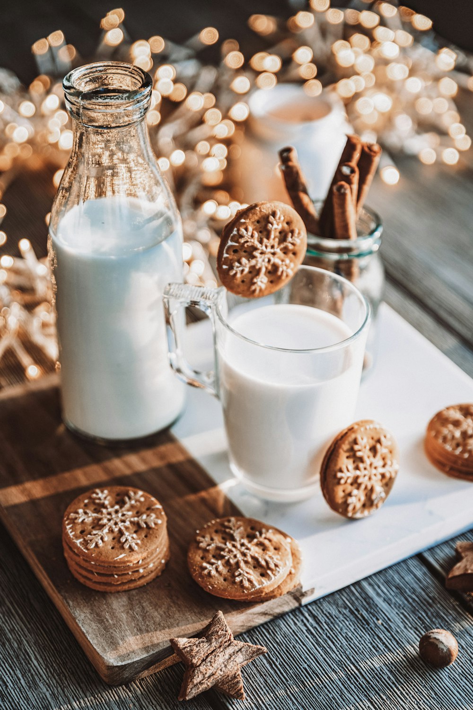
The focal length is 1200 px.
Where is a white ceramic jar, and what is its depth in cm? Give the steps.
Position in the image: (295, 130)
Edges: (242, 200), (333, 92)
Span in pixels = √((333 - 242)² + (200 - 92)²) = 141 px
Physical span ≈ 11.1 cm
Distance = focal length × physical span / span in pixels = 1200 × 11.1 / 141 = 94.5 cm
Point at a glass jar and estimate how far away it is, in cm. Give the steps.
Position in the image: (113, 261)
Edges: (108, 62), (119, 439)
Span in pixels = √((119 - 108)² + (439 - 62)²) = 377 px
Physical span ≈ 21.5 cm
Distance = focal length × physical span / span in pixels = 1200 × 21.5 / 377 = 68.4 cm
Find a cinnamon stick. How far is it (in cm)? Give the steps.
Position in the image: (328, 205)
Edges: (321, 234), (355, 136)
Span in pixels = √((355 - 321)² + (234 - 136)²) = 104 px
Physical span ≈ 6.2 cm
Distance = focal length × physical span / span in pixels = 1200 × 6.2 / 104 = 71.5 cm
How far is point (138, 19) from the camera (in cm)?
122.9
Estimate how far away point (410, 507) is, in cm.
71.4
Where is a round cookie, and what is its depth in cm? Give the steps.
Position in the image: (116, 566)
Edges: (66, 559), (162, 556)
Span in pixels = √((162 - 66)² + (559 - 556)²) = 96 px
Physical span ≈ 5.2 cm
Distance = focal length × physical span / span in pixels = 1200 × 5.2 / 96 = 65.0 cm
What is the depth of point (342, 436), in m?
0.68
